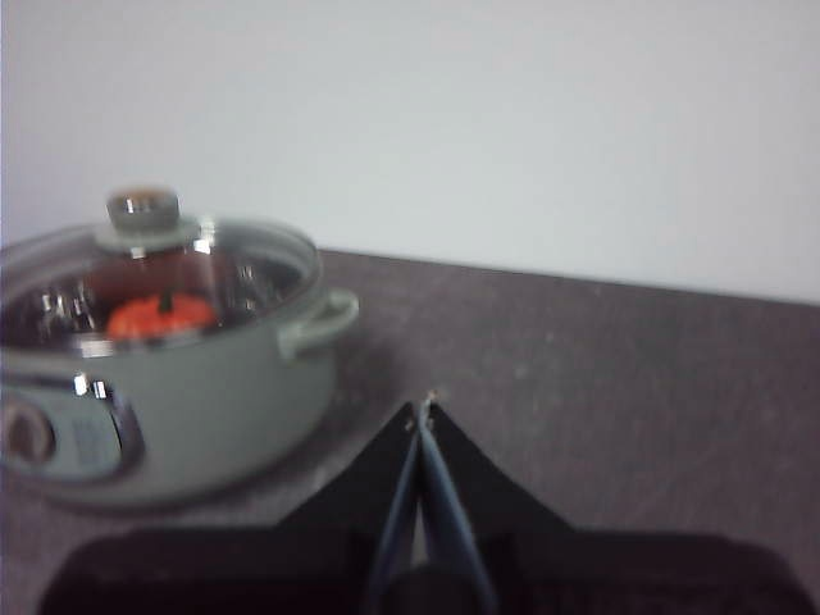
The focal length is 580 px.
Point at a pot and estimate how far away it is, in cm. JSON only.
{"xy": [167, 396], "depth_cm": 34.1}
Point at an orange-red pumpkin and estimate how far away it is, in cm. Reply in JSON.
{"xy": [162, 317], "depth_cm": 43.3}
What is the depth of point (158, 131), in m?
0.91
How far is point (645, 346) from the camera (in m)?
0.61
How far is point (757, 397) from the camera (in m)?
0.52
